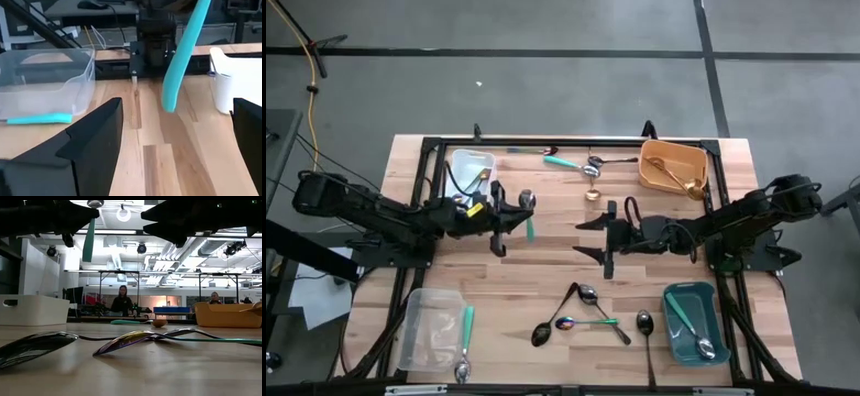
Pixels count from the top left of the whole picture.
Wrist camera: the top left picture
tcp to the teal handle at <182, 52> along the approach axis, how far 10.1 centimetres
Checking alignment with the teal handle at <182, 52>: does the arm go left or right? right
